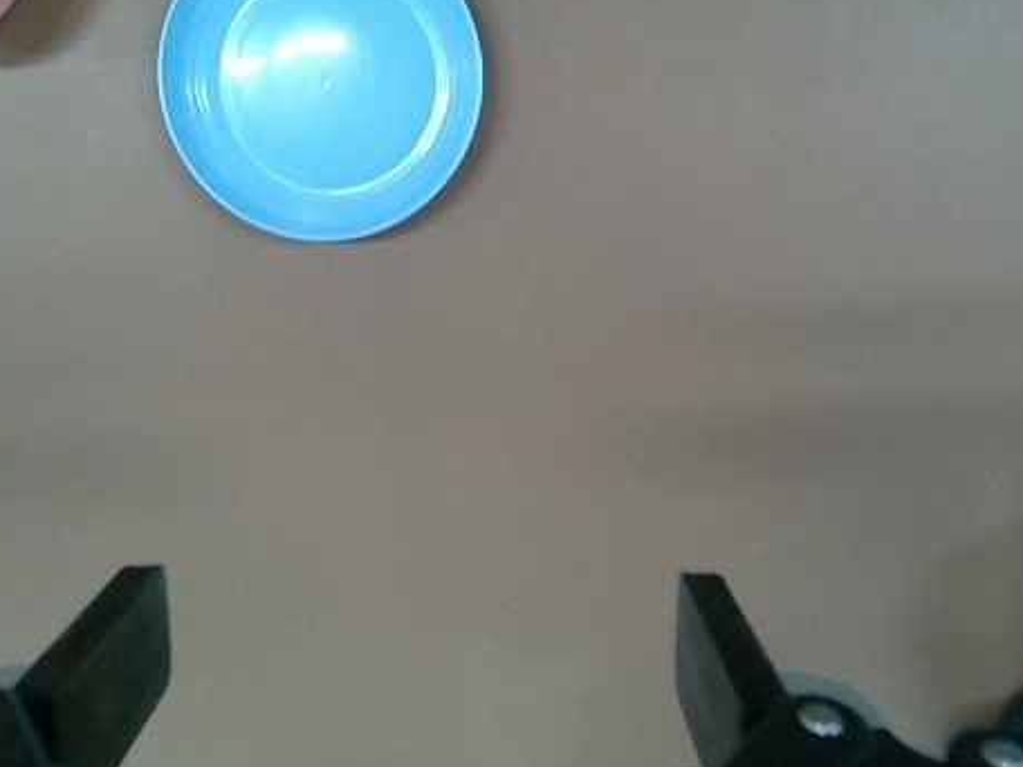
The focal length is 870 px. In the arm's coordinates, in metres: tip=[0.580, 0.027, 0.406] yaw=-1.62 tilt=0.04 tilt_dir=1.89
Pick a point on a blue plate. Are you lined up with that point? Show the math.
Blue plate: pixel (319, 50)
Spot straight below the gripper: (486, 287)
Gap right in the image: about -0.102 m
Gap up in the image: about 0.152 m
Image right, in the arm's axes = (cos(yaw), sin(yaw)) = (cos(-1.62), sin(-1.62)) = (-0.049, -0.999)
Image up, in the arm's axes = (-sin(yaw), cos(yaw)) = (0.999, -0.049)
Move = gap right * image right + gap up * image up = -0.102 * (-0.049, -0.999) + 0.152 * (0.999, -0.049) = (0.157, 0.094) m
New position = tip + move = (0.580, 0.027) + (0.157, 0.094) = (0.737, 0.121) m
Length of the move = sqrt(0.157^2 + 0.094^2) = 0.183 m
Lined up (within 0.02 m)? 0.183 >= 0.02, so no
